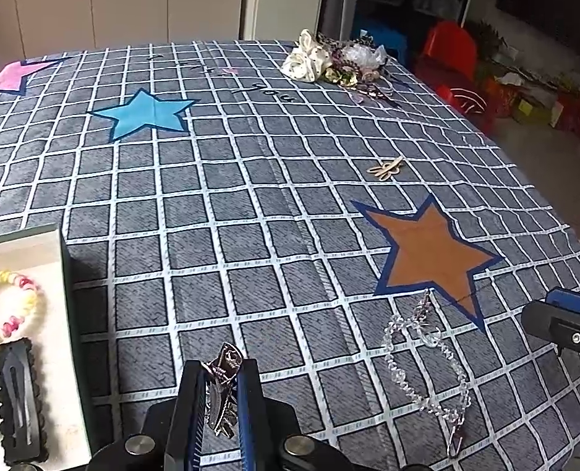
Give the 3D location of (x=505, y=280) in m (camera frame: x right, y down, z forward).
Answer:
(0.205, 0.036, 0.318)

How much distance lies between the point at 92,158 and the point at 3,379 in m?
0.233

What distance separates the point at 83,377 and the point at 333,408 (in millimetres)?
147

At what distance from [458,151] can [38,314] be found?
1.696 ft

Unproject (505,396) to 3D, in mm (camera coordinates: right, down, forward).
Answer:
(166, 111, 233)

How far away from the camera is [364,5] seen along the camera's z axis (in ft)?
5.424

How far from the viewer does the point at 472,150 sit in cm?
50.2

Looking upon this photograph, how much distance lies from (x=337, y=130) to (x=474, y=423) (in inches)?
13.40

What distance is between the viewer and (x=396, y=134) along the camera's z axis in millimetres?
467

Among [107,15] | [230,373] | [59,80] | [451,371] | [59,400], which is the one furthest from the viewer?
[107,15]

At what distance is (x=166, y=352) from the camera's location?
21.0 cm

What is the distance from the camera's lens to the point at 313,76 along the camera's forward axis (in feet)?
1.730

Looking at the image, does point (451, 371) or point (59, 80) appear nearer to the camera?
point (451, 371)

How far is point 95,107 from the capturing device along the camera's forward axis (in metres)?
0.402

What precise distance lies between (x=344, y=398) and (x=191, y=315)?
0.108 meters

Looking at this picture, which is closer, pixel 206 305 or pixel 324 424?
pixel 324 424

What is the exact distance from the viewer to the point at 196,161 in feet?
1.139

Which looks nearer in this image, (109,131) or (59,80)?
(109,131)

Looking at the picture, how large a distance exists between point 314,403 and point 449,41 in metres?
1.907

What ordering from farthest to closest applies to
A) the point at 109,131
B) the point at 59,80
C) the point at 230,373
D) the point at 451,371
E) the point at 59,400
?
the point at 59,80, the point at 109,131, the point at 451,371, the point at 59,400, the point at 230,373

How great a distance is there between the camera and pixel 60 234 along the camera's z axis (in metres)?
0.214

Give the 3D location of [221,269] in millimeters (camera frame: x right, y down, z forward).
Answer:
(-48, 23, 262)

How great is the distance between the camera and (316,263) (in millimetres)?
284
